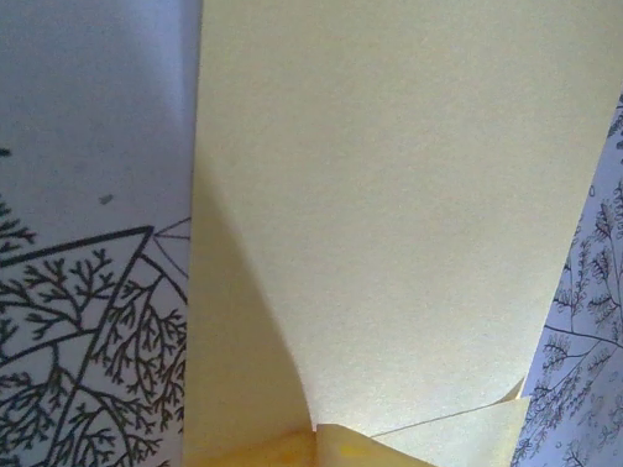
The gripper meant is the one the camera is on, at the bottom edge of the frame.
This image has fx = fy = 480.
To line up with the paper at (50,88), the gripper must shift left.
